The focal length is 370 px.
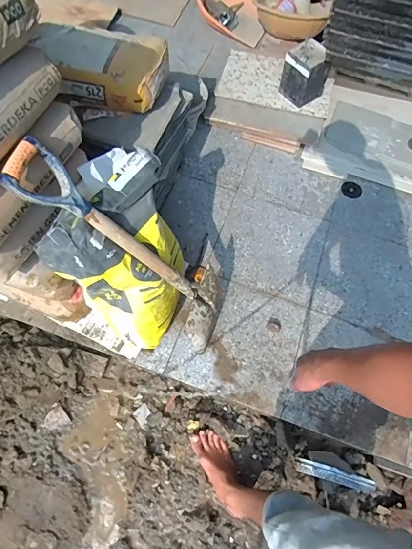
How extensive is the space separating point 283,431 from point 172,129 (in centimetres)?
104.9

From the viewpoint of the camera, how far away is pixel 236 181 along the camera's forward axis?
5.037 ft

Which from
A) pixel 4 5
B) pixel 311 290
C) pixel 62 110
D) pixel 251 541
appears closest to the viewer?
pixel 4 5

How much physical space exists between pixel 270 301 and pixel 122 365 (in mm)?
550

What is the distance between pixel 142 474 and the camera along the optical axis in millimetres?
1076

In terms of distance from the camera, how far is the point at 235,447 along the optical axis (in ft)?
3.763

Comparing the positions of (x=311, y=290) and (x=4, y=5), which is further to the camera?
(x=311, y=290)

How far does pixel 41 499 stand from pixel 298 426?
2.595 ft

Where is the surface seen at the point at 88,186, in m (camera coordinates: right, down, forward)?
(-0.289, -0.215, 0.915)

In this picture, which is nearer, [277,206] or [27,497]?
[27,497]

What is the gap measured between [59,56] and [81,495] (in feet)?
4.151

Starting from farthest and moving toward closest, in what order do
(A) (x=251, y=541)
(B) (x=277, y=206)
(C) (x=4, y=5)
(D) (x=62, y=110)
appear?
1. (B) (x=277, y=206)
2. (A) (x=251, y=541)
3. (D) (x=62, y=110)
4. (C) (x=4, y=5)

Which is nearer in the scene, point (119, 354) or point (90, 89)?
point (90, 89)

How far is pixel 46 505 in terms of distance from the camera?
3.495ft

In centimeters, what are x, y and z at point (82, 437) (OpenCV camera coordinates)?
(-37.6, 49.6, 113.7)

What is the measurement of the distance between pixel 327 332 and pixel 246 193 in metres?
0.628

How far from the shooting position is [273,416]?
3.841ft

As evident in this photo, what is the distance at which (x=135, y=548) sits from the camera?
103.2 cm

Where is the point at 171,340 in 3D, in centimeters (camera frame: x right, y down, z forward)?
(-11.8, 22.2, 126.0)

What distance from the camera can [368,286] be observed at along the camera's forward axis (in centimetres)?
136.3

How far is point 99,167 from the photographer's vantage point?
3.036 feet

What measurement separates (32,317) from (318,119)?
134.2 centimetres

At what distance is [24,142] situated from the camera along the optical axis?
69.5cm
